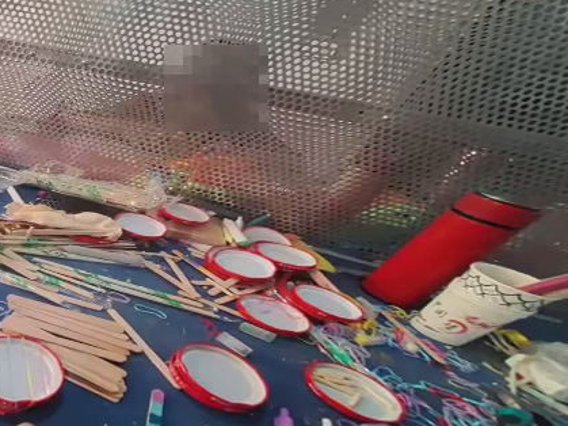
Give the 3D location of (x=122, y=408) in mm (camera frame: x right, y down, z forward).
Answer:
(-97, 193, 315)

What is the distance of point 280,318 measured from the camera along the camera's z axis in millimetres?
552

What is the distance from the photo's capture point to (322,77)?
231.7 centimetres

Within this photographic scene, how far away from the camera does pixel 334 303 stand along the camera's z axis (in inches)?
24.20

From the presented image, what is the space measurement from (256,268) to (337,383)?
0.619 ft

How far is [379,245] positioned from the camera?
0.90m

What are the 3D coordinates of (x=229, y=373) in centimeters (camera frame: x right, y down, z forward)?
(-3.4, 17.4, 39.7)

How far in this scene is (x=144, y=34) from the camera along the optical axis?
2.94 metres

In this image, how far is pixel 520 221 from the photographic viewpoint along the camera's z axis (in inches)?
27.47

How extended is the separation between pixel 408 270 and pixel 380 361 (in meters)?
0.20

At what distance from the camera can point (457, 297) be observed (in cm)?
67.0

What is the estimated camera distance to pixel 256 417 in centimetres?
38.6

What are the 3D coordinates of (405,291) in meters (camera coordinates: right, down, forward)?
(0.131, 0.131, 0.728)

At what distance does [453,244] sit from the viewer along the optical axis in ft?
2.33

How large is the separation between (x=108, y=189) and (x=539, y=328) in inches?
31.84
